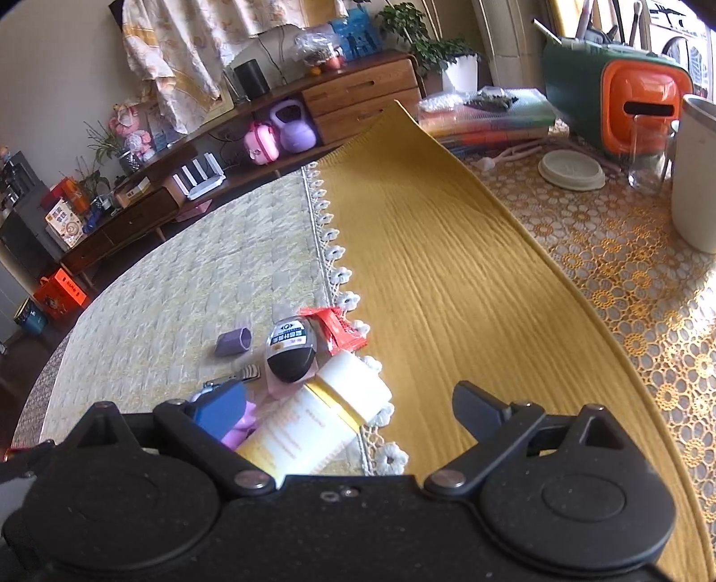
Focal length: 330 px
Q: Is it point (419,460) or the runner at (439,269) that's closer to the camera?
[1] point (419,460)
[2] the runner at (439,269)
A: [1]
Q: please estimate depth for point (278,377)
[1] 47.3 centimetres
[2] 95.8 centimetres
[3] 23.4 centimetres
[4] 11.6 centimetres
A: [3]
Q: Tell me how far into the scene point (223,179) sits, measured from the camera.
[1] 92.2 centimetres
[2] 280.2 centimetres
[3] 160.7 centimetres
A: [3]
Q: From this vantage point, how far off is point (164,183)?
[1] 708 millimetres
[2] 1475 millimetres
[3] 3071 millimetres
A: [2]
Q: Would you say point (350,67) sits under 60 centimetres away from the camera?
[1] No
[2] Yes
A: [1]
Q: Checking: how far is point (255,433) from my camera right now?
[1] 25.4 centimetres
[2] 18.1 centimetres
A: [2]
